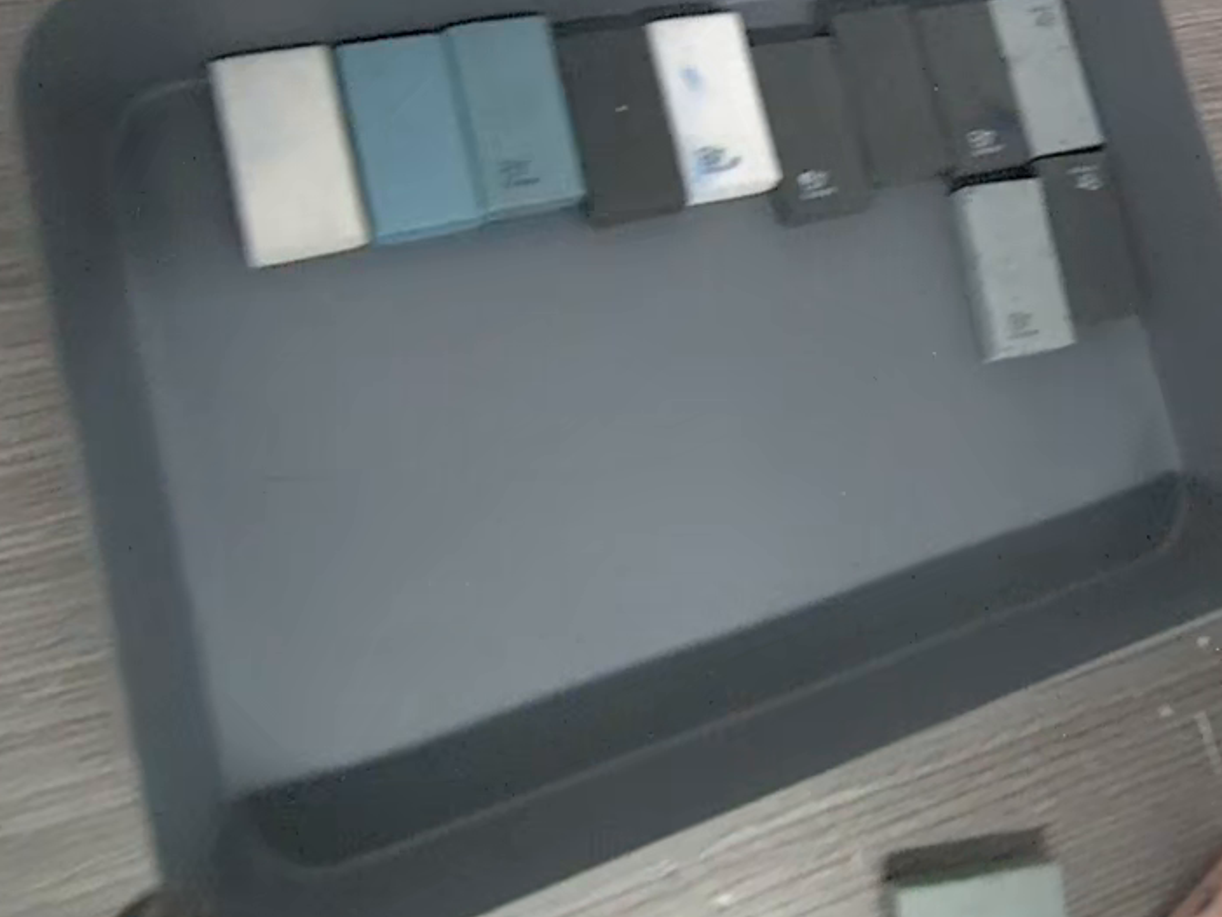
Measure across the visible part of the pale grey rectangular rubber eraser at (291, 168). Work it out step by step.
True size ≈ 4.6 cm
Opposite edges: (267, 50), (310, 257)
Size in pixels = √((310 − 267)² + (257 − 50)²) = 211 px
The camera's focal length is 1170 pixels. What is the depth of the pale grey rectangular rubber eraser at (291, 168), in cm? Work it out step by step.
Distance = focal length × true size ÷ size in pixels = 1170 × 4.6 ÷ 211 = 25.5 cm
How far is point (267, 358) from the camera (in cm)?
26.3
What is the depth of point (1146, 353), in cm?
33.7
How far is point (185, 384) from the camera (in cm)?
25.8
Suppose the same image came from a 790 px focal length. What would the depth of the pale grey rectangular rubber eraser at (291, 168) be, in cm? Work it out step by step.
Distance = focal length × true size ÷ size in pixels = 790 × 4.6 ÷ 211 = 17.2 cm
